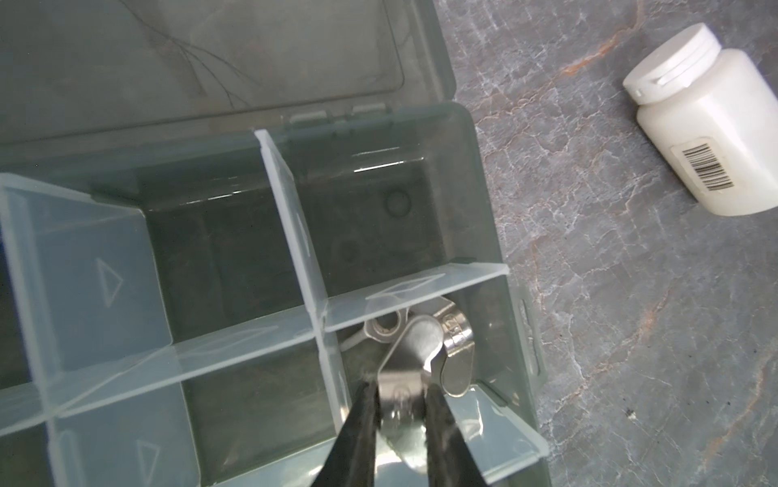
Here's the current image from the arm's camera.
What is the lateral distance, with direction, from the gripper tips to the white bottle? Roughly is fine. 17 cm to the right
How far does the arm still need to advance before the fingertips are even with the white bottle? Roughly is fine. About 10 cm
